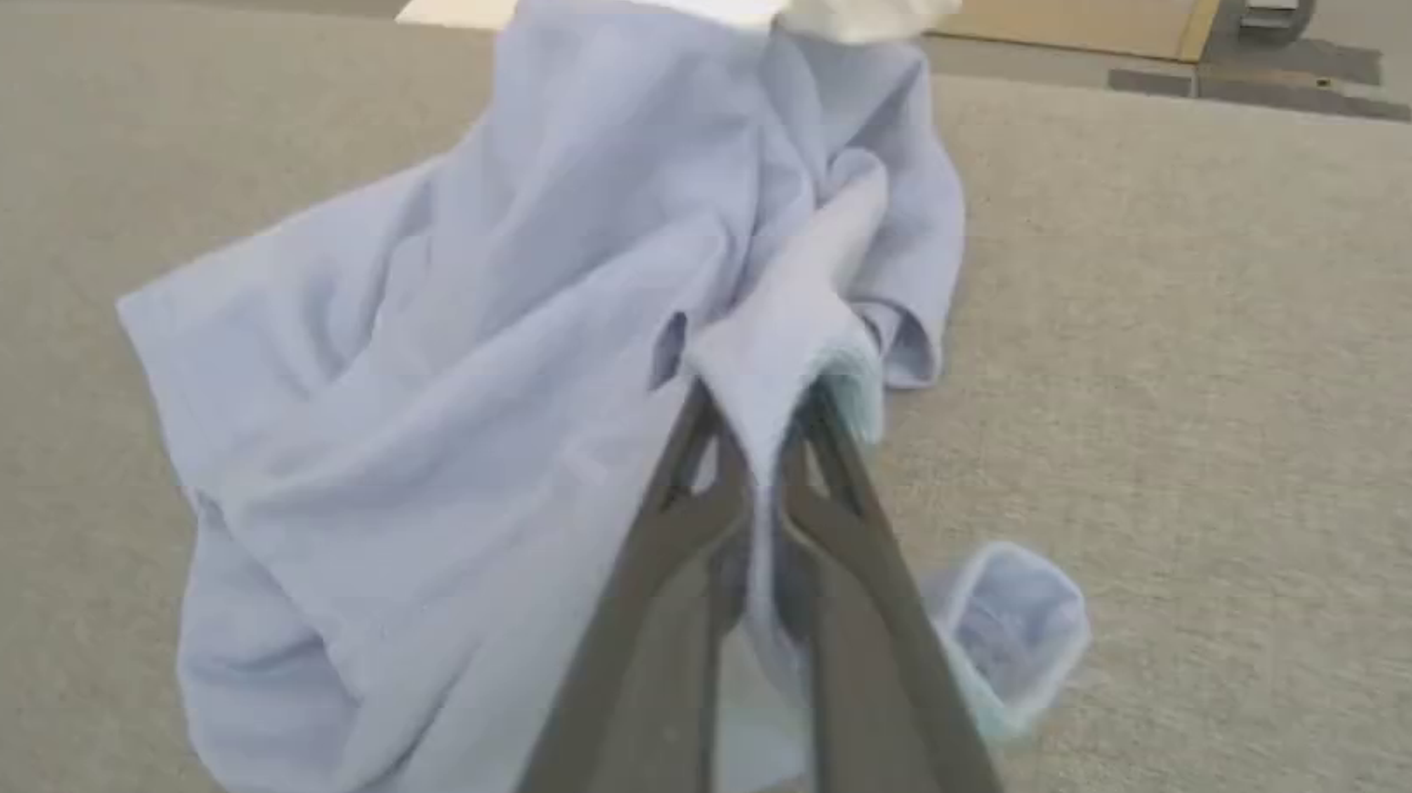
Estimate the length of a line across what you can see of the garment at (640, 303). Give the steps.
Physical size ~ 23.5 cm
Edges: (177, 666), (924, 82)
Size in the image = sqrt((924 - 177)**2 + (666 - 82)**2) = 948 px
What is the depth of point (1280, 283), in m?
0.250
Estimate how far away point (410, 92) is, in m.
0.363
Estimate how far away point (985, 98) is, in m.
0.319
